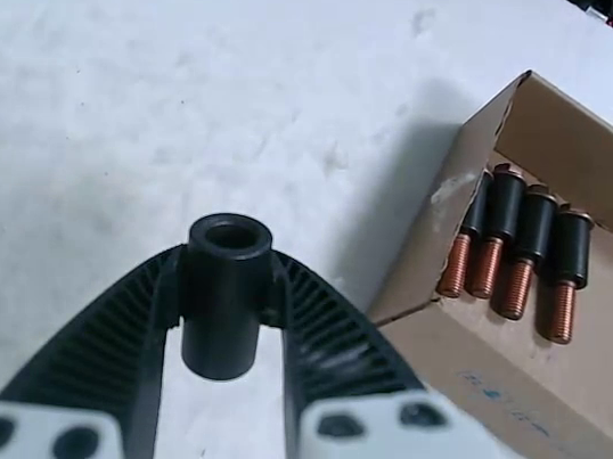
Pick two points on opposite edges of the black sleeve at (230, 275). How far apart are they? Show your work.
Real size ~ 4.2 cm
Edges: (228, 213), (235, 378)
Size in the image = sqrt((235 - 228)**2 + (378 - 213)**2) = 165 px
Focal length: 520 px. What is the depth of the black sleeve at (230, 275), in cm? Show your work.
Depth = focal length * real size / size in the image = 520 * 4.2 / 165 = 13.2 cm
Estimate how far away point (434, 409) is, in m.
0.079
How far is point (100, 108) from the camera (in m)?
0.237
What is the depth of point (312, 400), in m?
0.083
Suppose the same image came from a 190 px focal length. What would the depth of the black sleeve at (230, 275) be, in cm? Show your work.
Depth = focal length * real size / size in the image = 190 * 4.2 / 165 = 4.8 cm
